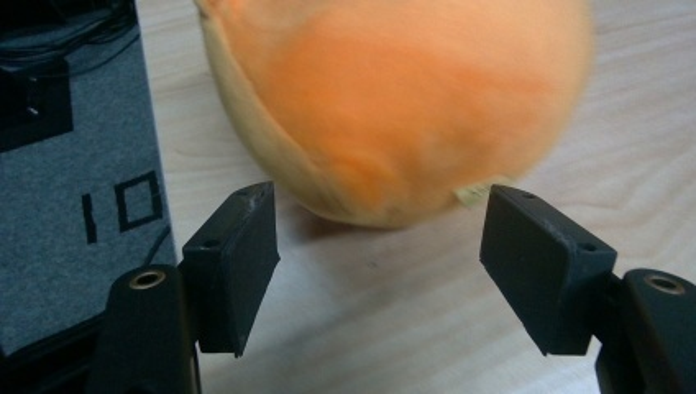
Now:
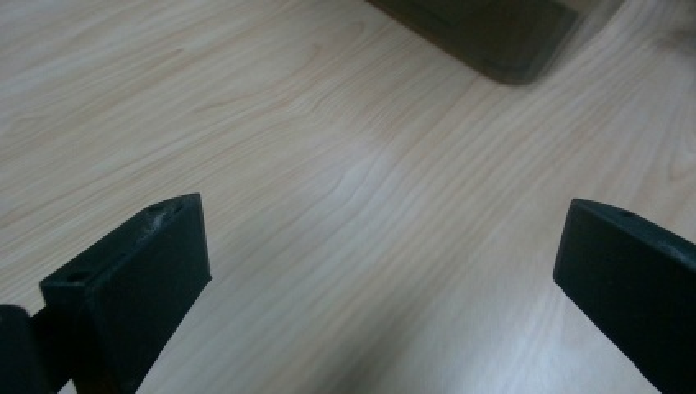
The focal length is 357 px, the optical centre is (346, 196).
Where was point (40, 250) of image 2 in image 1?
[639, 52]
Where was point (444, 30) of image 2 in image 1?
out of view
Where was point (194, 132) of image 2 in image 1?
out of view
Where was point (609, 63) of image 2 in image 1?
out of view
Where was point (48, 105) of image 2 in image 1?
out of view
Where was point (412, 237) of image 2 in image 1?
out of view
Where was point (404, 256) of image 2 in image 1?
out of view
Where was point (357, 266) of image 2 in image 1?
out of view
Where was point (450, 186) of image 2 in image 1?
out of view
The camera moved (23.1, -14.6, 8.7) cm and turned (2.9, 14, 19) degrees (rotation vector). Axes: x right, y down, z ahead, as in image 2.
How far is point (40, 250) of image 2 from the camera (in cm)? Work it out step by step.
Match in image 1: (639, 52)
Lens distortion: small
Corrected for the turn = (639, 52) rotated by (-2.9, -14, -19) degrees = (465, 28)
Disparity in x = 465 - 40 = 425 px
Pixels from centre = 465 - 346 = 119 px
Depth = (focal length * move right - pixels from centre * move ahead) / disparity = (357 * 23.1 - 119 * 8.7) / 425 = (8246.7 - 1035.3) / 425 = 7211.4 / 425 = 17.0 cm
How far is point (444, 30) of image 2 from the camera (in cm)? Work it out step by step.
Match in image 1: out of view, so can't triangulate
Depth ≈ 26.5 cm
